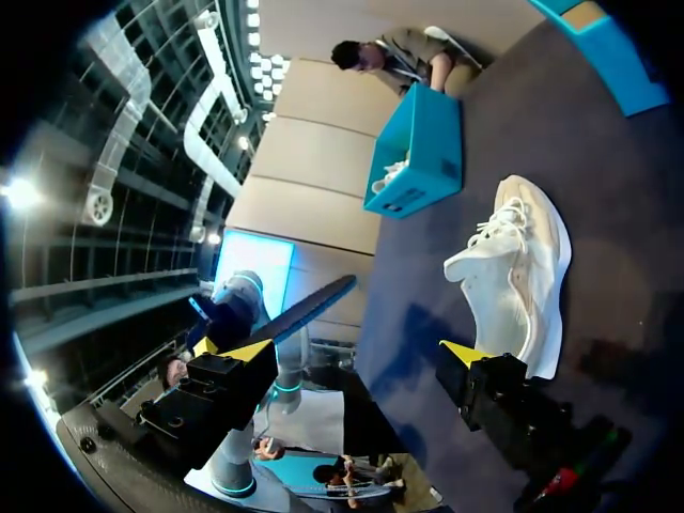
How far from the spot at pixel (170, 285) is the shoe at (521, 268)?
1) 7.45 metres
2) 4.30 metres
1
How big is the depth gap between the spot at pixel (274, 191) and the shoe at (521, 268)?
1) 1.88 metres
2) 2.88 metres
1
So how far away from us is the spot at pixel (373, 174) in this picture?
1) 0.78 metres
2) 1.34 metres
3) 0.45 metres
1
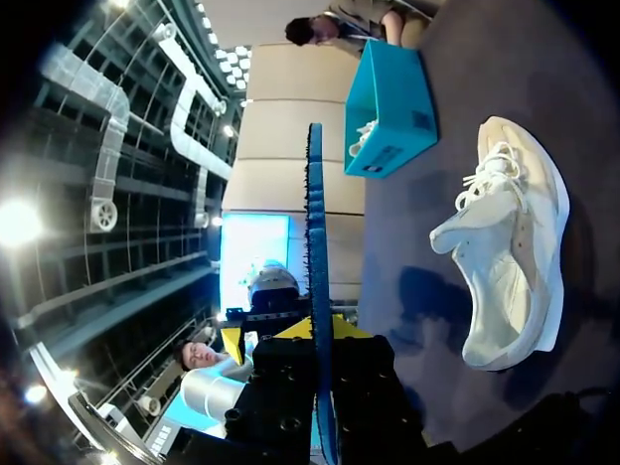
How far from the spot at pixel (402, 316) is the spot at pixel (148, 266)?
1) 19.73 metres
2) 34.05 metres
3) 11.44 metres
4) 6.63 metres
4
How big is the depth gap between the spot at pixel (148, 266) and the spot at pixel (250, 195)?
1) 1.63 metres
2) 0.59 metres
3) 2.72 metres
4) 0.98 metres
3
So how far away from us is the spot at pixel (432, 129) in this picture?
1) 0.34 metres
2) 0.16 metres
1
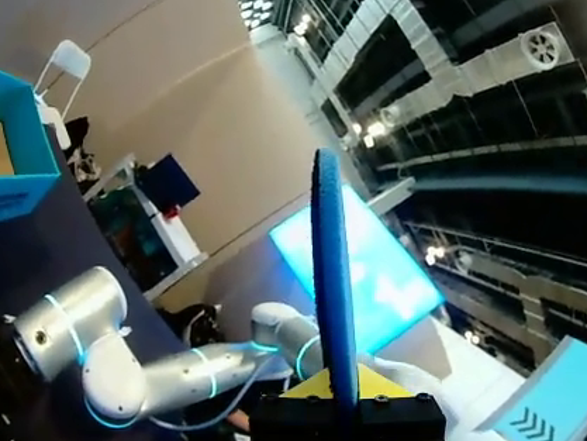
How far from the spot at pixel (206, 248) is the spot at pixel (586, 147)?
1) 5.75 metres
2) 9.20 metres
1
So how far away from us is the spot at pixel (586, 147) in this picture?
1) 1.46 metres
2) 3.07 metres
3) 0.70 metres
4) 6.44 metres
2
